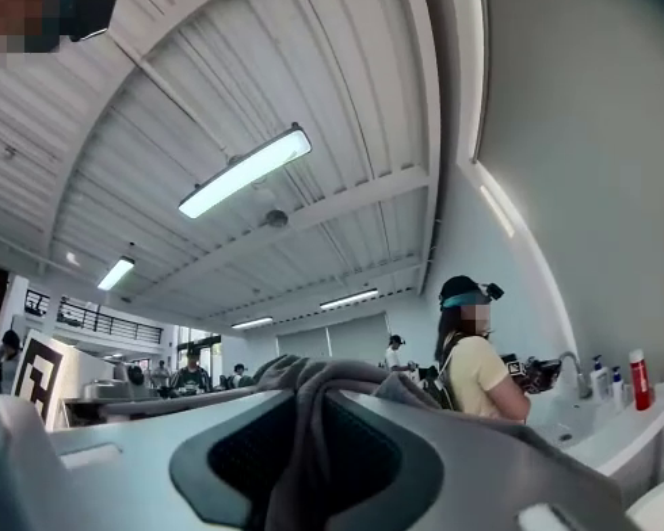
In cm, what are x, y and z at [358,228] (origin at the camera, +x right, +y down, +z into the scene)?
(34.8, -49.3, 271.8)

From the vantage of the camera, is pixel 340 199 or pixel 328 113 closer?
pixel 328 113

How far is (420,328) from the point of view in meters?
3.901

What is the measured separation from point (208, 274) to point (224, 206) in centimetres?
151.7

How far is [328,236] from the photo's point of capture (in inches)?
108.16

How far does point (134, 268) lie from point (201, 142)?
96.93 inches

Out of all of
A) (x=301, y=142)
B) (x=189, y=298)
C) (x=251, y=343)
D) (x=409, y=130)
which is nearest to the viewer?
(x=301, y=142)

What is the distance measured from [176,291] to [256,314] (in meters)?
1.664

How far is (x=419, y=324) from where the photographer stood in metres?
3.936

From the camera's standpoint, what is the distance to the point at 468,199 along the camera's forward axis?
1676mm

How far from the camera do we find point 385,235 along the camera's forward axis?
2.947 m

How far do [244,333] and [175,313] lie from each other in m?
1.579

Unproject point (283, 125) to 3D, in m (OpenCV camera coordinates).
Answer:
(-0.344, -1.084, 1.420)

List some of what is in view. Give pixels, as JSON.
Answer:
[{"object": "person", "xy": [476, 369]}]

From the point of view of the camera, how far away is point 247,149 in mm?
1514

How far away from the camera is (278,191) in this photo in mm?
1956

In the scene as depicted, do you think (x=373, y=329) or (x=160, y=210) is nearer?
(x=160, y=210)

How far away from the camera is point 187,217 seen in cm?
193.0
